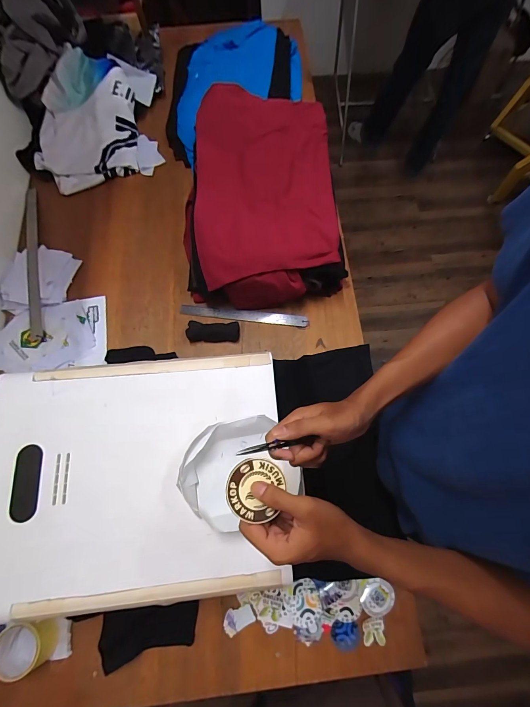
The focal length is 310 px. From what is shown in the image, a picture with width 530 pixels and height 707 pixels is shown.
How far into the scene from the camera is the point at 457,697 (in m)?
0.961

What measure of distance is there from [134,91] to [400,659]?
1.592 metres

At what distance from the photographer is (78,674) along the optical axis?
0.548 m

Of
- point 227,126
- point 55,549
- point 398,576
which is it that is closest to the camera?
point 398,576

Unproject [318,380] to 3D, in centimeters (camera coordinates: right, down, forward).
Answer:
(13.7, 7.5, 75.0)

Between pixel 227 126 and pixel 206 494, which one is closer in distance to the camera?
pixel 206 494

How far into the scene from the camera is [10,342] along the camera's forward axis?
823mm

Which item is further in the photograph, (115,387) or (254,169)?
(254,169)

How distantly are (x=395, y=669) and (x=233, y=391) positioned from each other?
23.72 inches

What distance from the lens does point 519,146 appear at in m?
1.953

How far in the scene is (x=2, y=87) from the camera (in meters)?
1.050

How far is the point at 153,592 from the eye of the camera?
44.9cm

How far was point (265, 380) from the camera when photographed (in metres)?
0.576

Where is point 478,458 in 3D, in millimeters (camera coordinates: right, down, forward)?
(222, 110, 289)

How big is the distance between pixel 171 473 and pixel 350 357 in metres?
0.475

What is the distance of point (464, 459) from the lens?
0.999 ft

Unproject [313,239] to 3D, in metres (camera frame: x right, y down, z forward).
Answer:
(0.126, -0.265, 0.789)

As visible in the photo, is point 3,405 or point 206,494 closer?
point 206,494

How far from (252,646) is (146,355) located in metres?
0.654

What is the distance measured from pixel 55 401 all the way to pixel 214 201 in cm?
54.2

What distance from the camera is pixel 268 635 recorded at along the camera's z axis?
0.537m

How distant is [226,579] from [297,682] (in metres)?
0.283

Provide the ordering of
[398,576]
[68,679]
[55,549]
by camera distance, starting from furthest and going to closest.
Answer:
1. [68,679]
2. [55,549]
3. [398,576]
